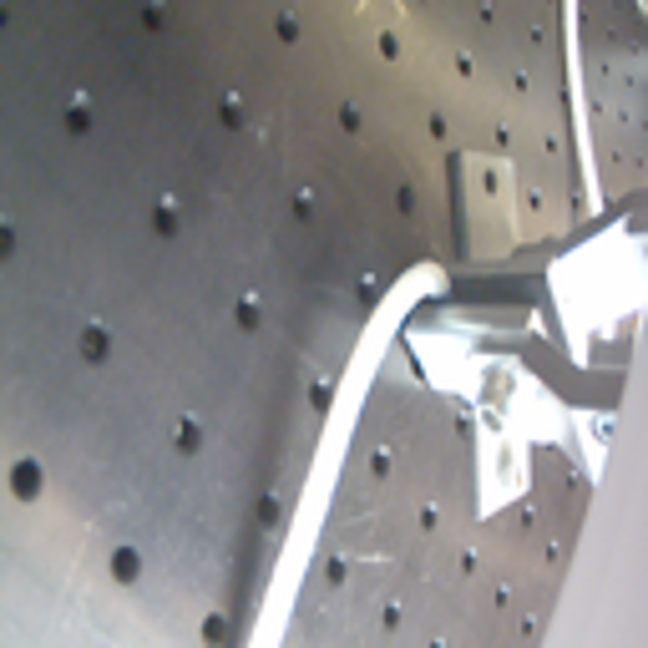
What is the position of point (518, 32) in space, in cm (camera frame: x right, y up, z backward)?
(7.6, 8.6, -18.8)

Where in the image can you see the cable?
(356, 417)

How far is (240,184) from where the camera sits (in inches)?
4.66

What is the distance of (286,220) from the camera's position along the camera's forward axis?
0.125m

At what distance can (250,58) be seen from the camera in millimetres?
120

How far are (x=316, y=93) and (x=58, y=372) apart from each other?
7.9 cm

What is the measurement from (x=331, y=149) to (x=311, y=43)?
0.022 meters

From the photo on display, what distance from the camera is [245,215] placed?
0.391ft

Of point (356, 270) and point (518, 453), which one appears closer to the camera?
point (356, 270)

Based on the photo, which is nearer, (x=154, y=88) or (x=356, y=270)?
(x=154, y=88)

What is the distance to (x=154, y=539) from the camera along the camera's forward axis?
105mm

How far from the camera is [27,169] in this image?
0.091 meters

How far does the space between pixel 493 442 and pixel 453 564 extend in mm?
32

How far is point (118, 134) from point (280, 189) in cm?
3.9

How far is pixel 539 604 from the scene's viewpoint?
0.621 ft

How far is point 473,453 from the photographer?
0.538ft

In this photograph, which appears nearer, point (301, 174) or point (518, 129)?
point (301, 174)

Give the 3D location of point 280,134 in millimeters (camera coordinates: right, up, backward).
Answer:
(-9, 35, -125)
